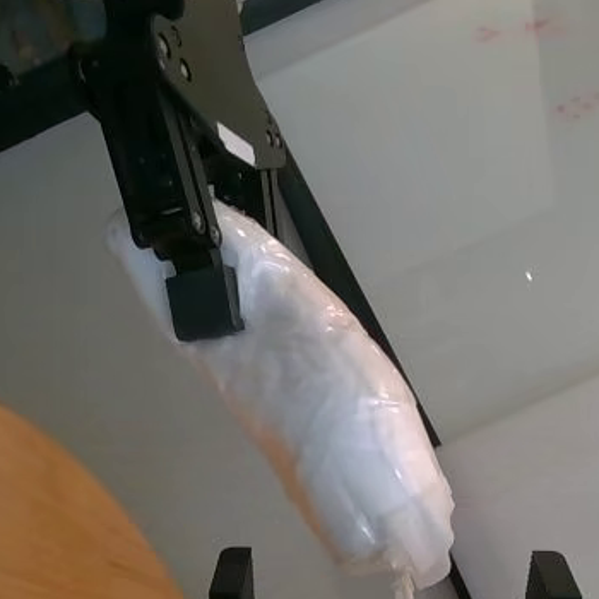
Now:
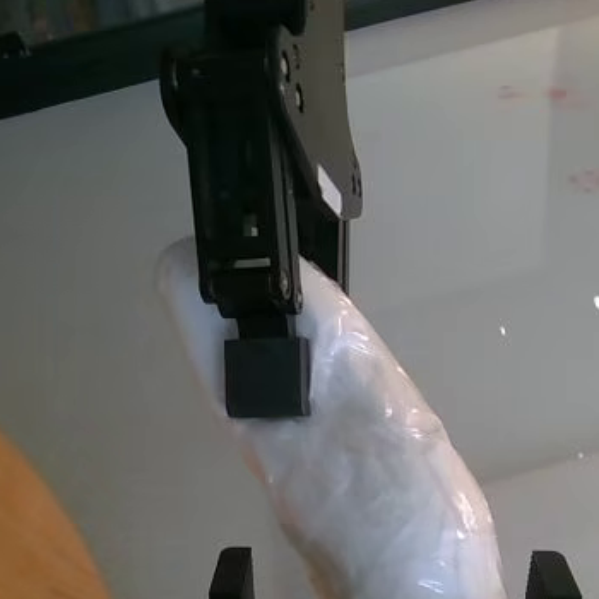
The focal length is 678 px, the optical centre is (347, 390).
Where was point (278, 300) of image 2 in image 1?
[195, 236]
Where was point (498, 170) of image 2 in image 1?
[484, 112]
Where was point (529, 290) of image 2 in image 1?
[528, 224]
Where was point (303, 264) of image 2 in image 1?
[220, 207]
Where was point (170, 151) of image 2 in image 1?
hidden
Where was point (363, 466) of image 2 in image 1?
[288, 359]
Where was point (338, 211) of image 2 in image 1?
[251, 161]
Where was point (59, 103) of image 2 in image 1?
[54, 125]
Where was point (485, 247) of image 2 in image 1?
[479, 190]
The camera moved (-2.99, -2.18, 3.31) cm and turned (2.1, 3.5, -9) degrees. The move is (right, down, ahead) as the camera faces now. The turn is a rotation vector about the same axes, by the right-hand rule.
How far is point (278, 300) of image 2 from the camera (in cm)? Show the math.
In image 1: (195, 236)
Lens distortion: small
With the camera's turn undone = (195, 236) rotated by (-2.1, -3.5, 9) degrees = (177, 235)
Disparity in x = 177 - 278 = -101 px
Pixels from centre = 177 - 347 = -170 px
Depth = (focal length * move right - pixels from centre * move ahead) / disparity = (678 * (-2.99) - (-170) * 3.31) / (-101) = (-2027.22 - (-562.7)) / (-101) = -1464.52 / (-101) = 14.5 cm
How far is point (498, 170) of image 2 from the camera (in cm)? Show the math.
In image 1: (484, 112)
Lens distortion: small
With the camera's turn undone = (484, 112) rotated by (-2.1, -3.5, 9) degrees = (479, 165)
Disparity in x = 479 - 498 = -19 px
Pixels from centre = 479 - 347 = 132 px
Depth = (focal length * move right - pixels from centre * move ahead) / disparity = (678 * (-2.99) - 132 * 3.31) / (-19) = (-2027.22 - 436.92) / (-19) = -2464.14 / (-19) = 129.7 cm
